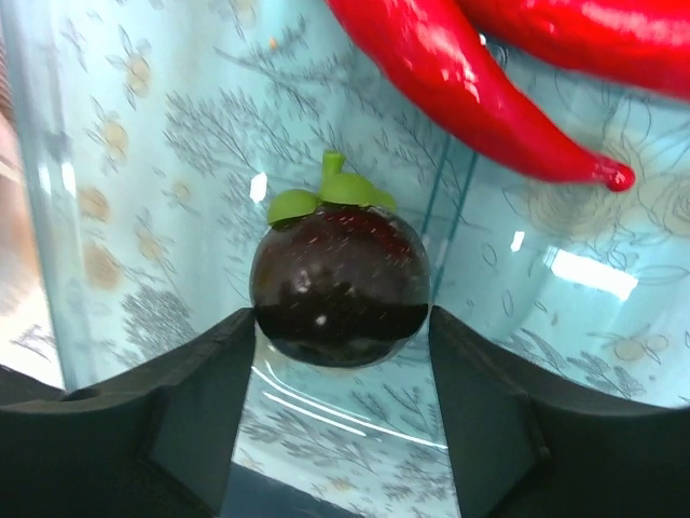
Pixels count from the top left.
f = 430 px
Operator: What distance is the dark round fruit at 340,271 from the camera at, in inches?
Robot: 5.0
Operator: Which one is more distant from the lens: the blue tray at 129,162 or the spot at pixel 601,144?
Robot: blue tray at 129,162
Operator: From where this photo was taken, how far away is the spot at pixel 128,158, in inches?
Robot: 8.3
